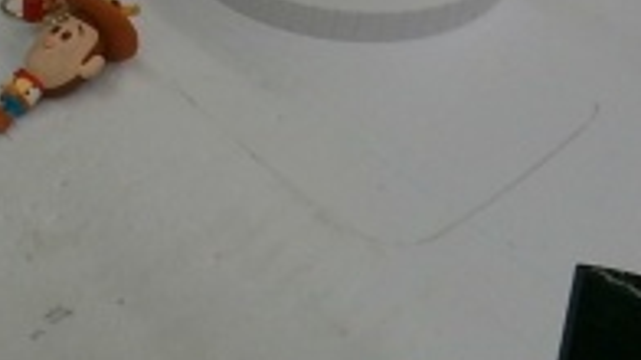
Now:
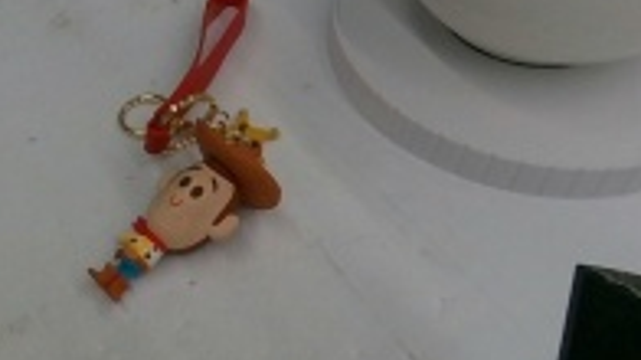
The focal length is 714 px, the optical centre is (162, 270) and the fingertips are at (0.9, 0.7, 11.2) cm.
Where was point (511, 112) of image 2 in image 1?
out of view
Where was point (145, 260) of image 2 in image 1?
[25, 96]
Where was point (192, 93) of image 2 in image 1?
out of view
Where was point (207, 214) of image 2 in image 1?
[76, 54]
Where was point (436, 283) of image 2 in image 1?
[273, 104]
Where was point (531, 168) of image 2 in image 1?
[345, 14]
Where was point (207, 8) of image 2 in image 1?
out of view
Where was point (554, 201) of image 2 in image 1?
[368, 45]
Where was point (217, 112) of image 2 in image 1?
out of view
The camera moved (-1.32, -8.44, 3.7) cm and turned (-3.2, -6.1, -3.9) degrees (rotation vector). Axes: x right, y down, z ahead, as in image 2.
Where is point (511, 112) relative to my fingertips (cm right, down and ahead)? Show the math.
In image 1: out of view, so can't triangulate
Depth by eye ~ 26.8 cm
Right of the camera = (x - centre x) * depth / focal length = (511 - 162) * 26.8 / 714 = 13.1 cm
Down from the camera = (y - centre y) * depth / focal length = (112 - 270) * 26.8 / 714 = -5.9 cm
From the fingertips = (right, down, depth) - fingertips = (13.1, -5.9, 26.8) - (0.9, 0.7, 11.2) = (12.2, -6.6, 15.6) cm
Between the fingers? no
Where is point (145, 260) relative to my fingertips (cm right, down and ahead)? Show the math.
In image 1: (25, 96)
Lens distortion: small
Corrected for the turn = (25, 96) rotated by (3.2, 6.1, 3.9) degrees = (114, 49)
Shift in y = 49 - 260 = -211 px
Pixels from centre = 49 - 270 = -221 px
Depth = (focal length * move down - pixels from centre * move ahead) / shift = (714 * (-8.44) - (-221) * 3.7) / (-211) = (-6026.16 - (-817.7)) / (-211) = -5208.46 / (-211) = 24.7 cm
Right of the camera = (x - centre x) * depth / focal length = (145 - 162) * 24.7 / 714 = -0.6 cm
Down from the camera = (y - centre y) * depth / focal length = (260 - 270) * 24.7 / 714 = -0.3 cm
From the fingertips = (right, down, depth) - fingertips = (-0.6, -0.3, 24.7) - (0.9, 0.7, 11.2) = (-1.5, -1.0, 13.5) cm
Between the fingers? no
